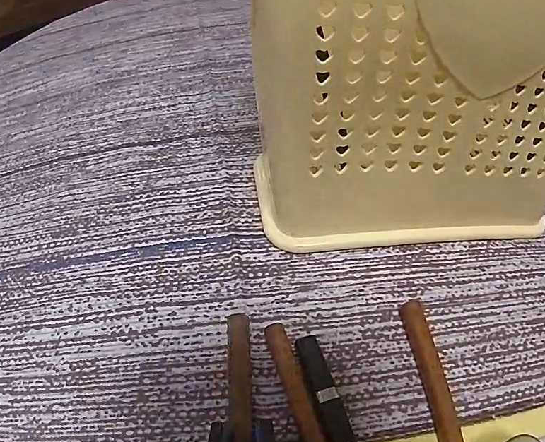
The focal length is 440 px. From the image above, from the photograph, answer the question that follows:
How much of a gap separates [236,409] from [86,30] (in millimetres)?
389

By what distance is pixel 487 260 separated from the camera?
0.546ft

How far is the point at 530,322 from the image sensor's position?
0.146m

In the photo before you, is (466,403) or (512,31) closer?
(512,31)

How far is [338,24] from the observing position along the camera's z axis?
103 mm

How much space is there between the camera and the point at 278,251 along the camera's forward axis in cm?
16.9

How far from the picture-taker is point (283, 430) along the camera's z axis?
4.72 inches

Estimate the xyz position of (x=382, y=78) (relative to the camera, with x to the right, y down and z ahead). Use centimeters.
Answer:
(3.2, -4.3, 11.9)

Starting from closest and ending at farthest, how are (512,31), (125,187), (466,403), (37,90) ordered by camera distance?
1. (512,31)
2. (466,403)
3. (125,187)
4. (37,90)

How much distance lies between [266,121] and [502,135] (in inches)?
3.24

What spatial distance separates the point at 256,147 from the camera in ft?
0.708

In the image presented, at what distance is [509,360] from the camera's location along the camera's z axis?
0.443 feet

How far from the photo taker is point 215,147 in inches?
8.52

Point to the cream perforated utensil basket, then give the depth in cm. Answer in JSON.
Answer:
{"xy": [440, 63], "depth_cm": 11.4}

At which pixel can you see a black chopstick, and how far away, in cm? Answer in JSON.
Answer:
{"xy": [330, 409], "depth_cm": 11.9}

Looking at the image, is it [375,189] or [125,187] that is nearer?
[375,189]

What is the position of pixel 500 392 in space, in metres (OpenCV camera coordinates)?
(0.080, 0.054, 0.127)

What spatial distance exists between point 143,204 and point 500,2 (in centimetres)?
16.0

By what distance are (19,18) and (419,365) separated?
2.343 feet
